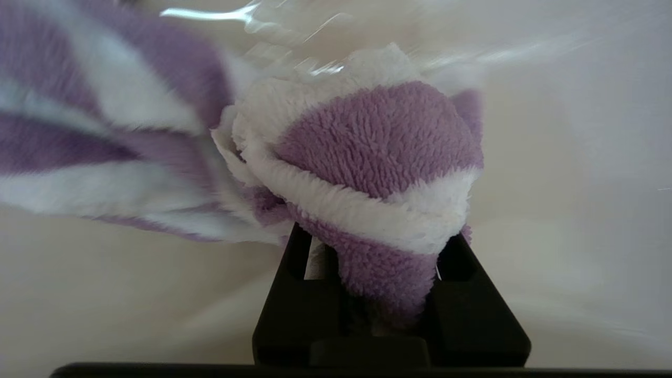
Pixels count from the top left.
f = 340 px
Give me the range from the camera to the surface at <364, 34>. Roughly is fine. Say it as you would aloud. nineteen centimetres
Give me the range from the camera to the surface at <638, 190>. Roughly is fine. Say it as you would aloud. nineteen centimetres
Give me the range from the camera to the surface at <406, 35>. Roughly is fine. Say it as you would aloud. nineteen centimetres
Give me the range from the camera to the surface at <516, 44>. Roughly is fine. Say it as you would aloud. nineteen centimetres
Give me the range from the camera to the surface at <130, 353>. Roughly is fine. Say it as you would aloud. eighteen centimetres
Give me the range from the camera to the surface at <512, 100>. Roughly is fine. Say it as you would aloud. twenty centimetres
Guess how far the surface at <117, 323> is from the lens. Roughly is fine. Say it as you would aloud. eighteen centimetres
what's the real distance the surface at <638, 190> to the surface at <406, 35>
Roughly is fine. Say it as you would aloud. sixteen centimetres
